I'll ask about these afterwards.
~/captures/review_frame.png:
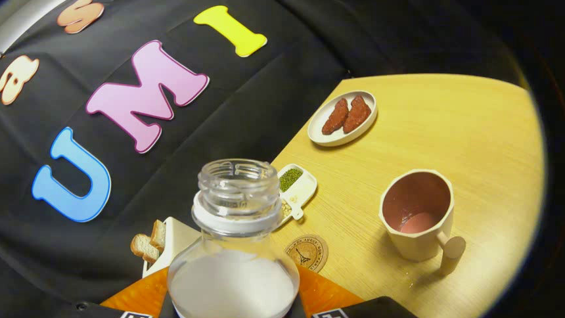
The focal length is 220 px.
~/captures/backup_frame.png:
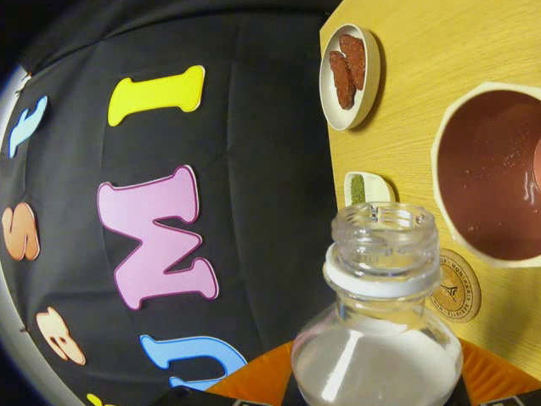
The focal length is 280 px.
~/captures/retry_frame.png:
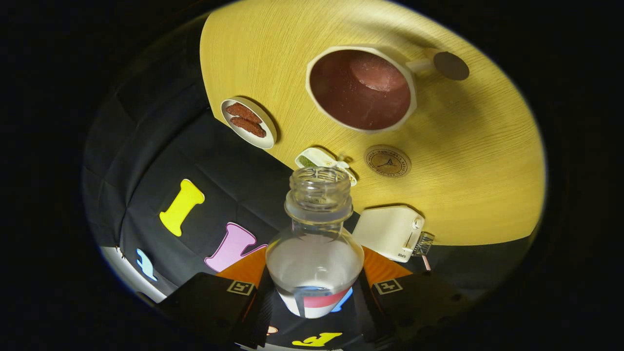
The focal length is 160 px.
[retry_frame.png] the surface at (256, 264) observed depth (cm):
9
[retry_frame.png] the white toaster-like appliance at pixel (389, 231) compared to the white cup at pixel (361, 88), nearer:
white cup
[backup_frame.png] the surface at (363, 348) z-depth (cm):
7
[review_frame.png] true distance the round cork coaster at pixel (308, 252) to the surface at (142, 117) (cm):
62
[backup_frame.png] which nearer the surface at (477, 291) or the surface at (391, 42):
surface at (477, 291)
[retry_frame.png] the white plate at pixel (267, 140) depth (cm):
45
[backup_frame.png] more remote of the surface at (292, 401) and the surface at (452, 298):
surface at (452, 298)
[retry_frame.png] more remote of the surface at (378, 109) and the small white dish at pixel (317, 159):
small white dish at pixel (317, 159)
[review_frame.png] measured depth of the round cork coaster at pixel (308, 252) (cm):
32
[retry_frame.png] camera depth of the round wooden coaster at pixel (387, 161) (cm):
28
